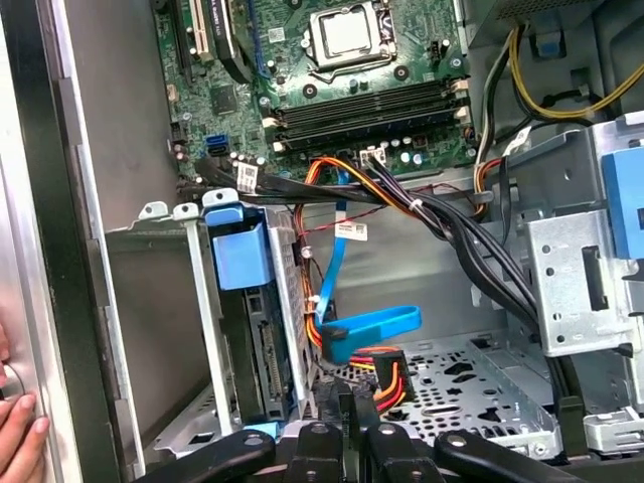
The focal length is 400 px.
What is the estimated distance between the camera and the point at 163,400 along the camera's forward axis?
246 millimetres

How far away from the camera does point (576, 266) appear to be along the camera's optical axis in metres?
0.172

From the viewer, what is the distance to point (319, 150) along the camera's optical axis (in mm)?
319

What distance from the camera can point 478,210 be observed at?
0.288m

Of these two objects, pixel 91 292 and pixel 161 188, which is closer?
pixel 91 292

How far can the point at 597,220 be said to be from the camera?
0.170 m

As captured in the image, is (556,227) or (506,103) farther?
(506,103)

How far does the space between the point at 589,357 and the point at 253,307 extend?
17.2 cm

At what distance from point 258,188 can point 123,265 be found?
3.75 inches

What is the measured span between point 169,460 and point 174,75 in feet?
0.945

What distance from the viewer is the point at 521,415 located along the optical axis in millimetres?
208

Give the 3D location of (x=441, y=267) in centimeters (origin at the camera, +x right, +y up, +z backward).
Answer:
(10.2, -1.7, -33.7)

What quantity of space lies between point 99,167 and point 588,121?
1.029 ft

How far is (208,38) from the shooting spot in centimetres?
32.0

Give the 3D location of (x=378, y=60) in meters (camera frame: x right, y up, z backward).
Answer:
(0.046, 0.148, -0.316)

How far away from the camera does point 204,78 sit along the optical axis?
0.330 m
